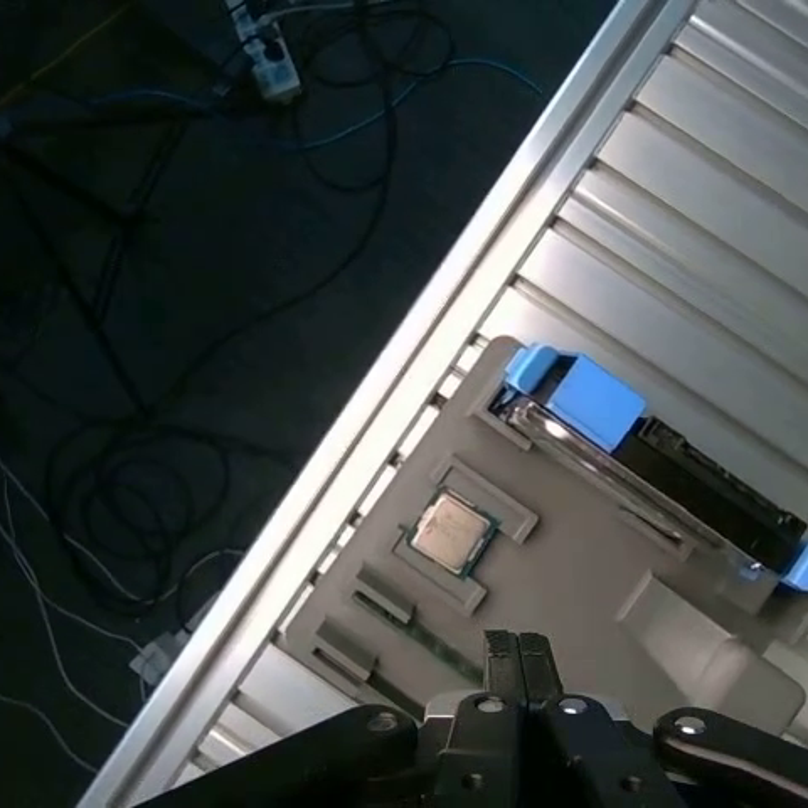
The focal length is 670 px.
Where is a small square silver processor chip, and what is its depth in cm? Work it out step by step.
Pixel: (451, 534)
Edges: (423, 513), (480, 552)
Apparent size = √((480 - 423)² + (552 - 513)²) = 69 px
Physical size ≈ 3.6 cm
Depth = focal length × physical size / apparent size = 670 × 3.6 / 69 = 35.0 cm
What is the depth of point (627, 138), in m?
0.374
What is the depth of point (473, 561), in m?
0.351
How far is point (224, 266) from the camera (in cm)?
121.2
